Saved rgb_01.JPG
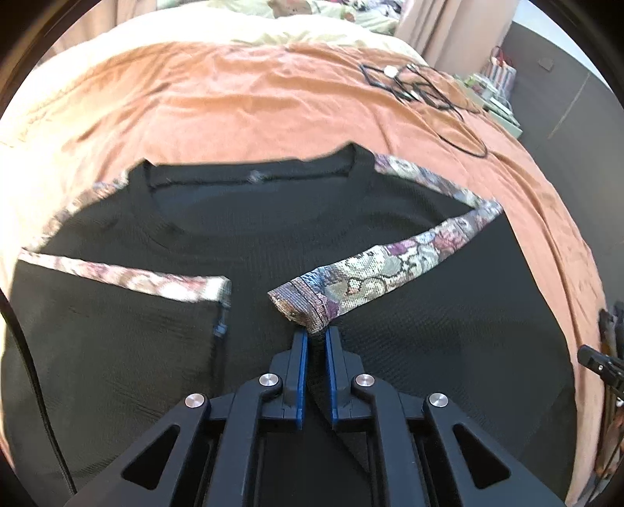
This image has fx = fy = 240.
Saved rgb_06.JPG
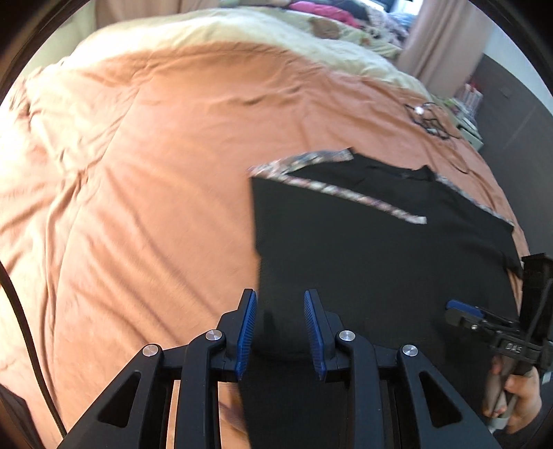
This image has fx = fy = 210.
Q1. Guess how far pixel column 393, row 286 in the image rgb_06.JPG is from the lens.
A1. Maybe 8.1 inches.

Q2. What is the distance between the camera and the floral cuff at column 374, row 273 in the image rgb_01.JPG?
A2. It's roughly 5.7 inches from the lens.

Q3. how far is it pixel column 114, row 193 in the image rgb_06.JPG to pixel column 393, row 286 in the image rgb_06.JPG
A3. I'd say 13.8 inches.

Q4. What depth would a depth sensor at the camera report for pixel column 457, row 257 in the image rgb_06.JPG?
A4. 9.6 inches from the camera.

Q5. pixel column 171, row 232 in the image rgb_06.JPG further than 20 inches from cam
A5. Nope.

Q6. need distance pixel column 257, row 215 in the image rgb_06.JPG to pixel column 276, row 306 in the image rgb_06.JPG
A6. Around 3.7 inches.

